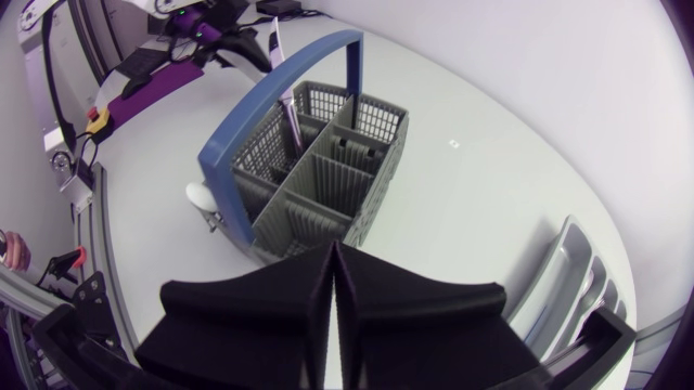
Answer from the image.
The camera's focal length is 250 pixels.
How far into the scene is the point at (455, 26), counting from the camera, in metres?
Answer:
The point at (455, 26) appears at a camera distance of 0.505 m.
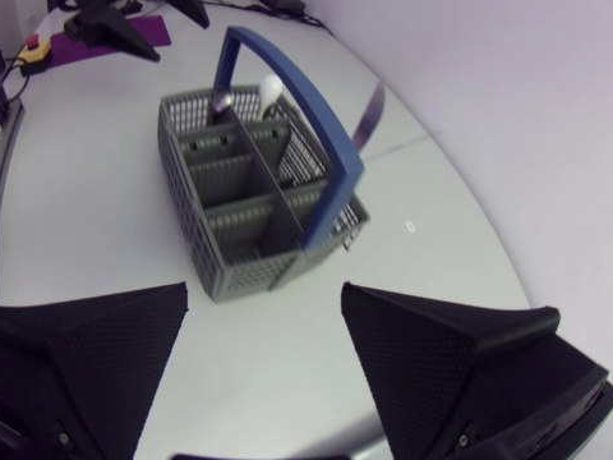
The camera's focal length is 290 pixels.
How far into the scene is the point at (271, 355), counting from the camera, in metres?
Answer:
The point at (271, 355) appears at a camera distance of 0.293 m.
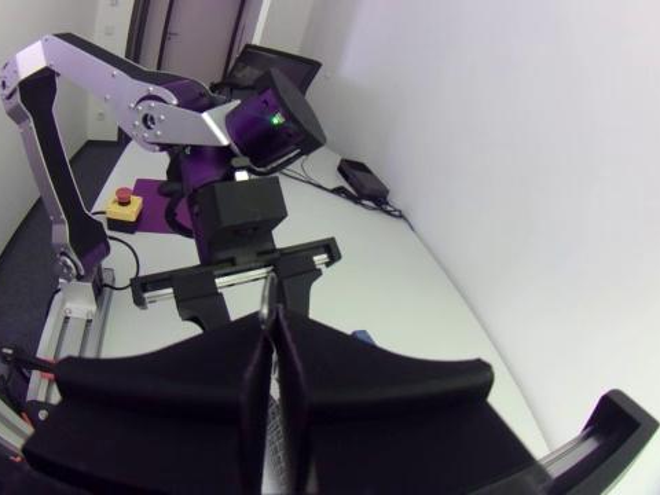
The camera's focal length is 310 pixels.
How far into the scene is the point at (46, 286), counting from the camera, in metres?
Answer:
The point at (46, 286) appears at a camera distance of 1.020 m.
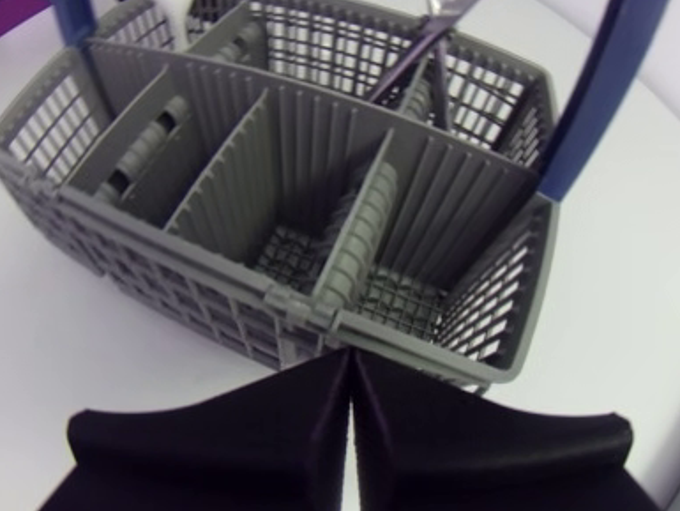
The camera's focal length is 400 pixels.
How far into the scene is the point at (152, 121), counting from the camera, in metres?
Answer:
The point at (152, 121) appears at a camera distance of 0.170 m.
